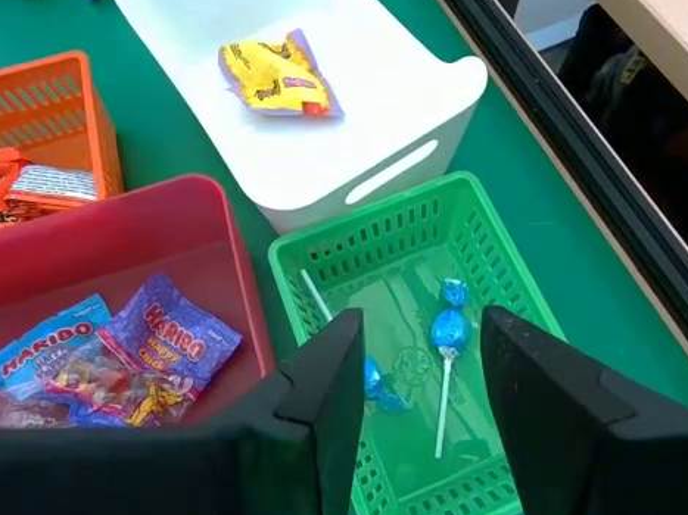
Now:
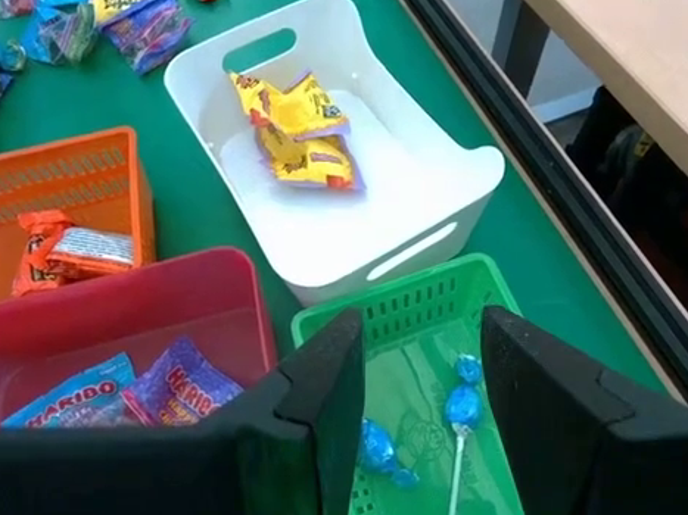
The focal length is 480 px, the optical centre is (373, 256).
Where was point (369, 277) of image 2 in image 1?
[347, 199]
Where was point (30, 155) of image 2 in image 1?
out of view
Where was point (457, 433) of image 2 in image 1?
[444, 356]
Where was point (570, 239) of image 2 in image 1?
[557, 159]
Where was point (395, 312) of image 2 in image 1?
[377, 238]
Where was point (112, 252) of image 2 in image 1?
[75, 189]
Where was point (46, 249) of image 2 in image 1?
[3, 189]
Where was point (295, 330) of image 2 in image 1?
[273, 259]
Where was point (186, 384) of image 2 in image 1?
[165, 322]
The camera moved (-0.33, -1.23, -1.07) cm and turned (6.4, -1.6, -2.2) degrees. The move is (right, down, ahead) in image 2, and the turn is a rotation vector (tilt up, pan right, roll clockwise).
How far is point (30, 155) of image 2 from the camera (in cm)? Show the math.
Same point in image 1: out of view, so can't triangulate
Estimated depth ≈ 30.7 cm
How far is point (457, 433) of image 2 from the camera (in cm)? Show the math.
Same point in image 1: (444, 356)
Lens distortion: small
With the camera's turn undone = (444, 356) rotated by (-6.4, 1.6, 2.2) degrees = (455, 417)
Parallax in y = 417 − 433 = -16 px
Pixels from centre = 417 − 256 = 161 px
Depth = (focal length × move down − pixels from centre × move ahead) / parallax = (480 × (-1.23) − 161 × (-1.07)) / (-16) = (-590.4 − (-172.27)) / (-16) = -418.13 / (-16) = 26.1 cm
